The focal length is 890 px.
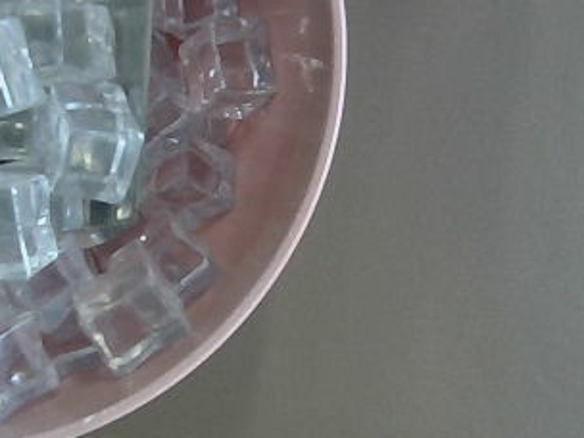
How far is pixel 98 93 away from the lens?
0.225m

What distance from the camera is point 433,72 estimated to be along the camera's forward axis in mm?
335

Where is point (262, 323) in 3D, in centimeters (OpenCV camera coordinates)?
(-1.1, 3.7, 31.5)

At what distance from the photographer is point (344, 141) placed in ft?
1.071

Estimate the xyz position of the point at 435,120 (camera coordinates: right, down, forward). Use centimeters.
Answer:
(5.2, -3.6, 33.3)

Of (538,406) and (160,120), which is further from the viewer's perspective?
(538,406)

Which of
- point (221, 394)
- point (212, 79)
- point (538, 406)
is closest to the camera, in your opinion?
point (212, 79)

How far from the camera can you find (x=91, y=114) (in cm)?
22.1

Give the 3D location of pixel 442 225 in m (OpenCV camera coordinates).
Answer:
(0.054, 0.003, 0.330)

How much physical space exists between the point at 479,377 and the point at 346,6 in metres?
0.143

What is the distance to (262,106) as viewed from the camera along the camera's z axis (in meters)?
0.271

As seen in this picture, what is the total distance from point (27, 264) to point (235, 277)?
5.5 centimetres

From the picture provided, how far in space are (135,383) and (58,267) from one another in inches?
1.48

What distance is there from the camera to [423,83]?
1.094 ft

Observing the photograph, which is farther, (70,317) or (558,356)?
(558,356)

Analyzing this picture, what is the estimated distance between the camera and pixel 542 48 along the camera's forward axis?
343 millimetres

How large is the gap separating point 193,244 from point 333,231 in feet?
0.273

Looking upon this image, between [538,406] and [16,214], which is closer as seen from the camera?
[16,214]

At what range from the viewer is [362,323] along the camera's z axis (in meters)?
0.321

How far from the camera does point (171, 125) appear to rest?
10.49 inches

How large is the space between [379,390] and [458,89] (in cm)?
11.4

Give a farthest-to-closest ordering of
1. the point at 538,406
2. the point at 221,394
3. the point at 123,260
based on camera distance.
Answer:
1. the point at 538,406
2. the point at 221,394
3. the point at 123,260

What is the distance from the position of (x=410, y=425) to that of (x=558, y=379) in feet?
0.188
